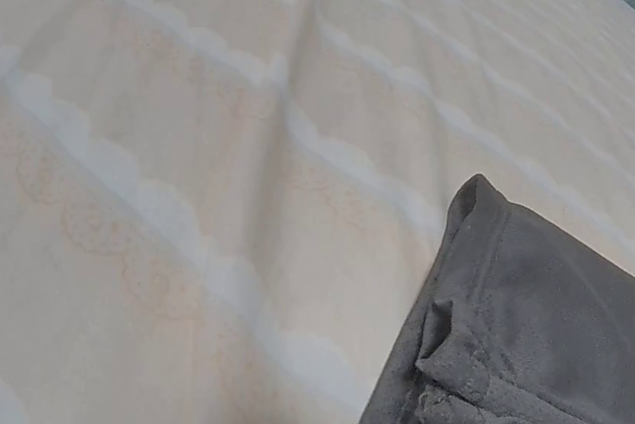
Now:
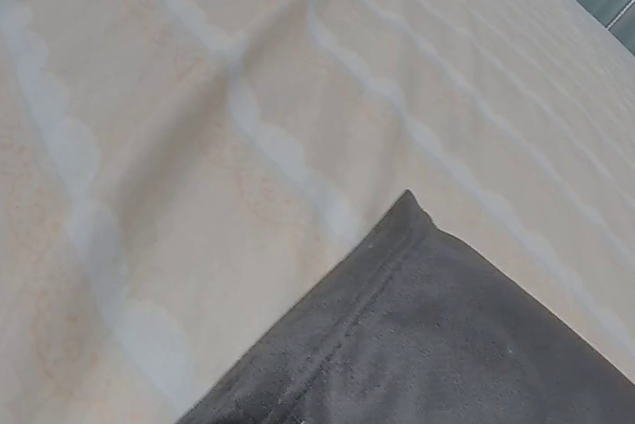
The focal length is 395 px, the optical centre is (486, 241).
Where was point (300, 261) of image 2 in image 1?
[404, 258]
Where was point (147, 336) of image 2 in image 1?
[311, 357]
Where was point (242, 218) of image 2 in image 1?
[345, 233]
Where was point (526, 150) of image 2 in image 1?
[538, 108]
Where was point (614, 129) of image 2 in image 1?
[602, 65]
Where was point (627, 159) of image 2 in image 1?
[621, 94]
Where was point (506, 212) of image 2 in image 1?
[540, 172]
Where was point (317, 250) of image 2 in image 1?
[413, 244]
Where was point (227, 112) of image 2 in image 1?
[290, 136]
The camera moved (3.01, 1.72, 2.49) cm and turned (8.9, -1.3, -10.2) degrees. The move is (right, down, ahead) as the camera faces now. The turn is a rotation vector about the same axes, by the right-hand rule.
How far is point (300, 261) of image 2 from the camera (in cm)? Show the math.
Same point in image 1: (404, 258)
Lens distortion: too large to triangulate
Estimated depth ≈ 12.1 cm
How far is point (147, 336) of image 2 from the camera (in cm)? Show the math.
Same point in image 1: (311, 357)
Lens distortion: too large to triangulate
Estimated depth ≈ 8.0 cm
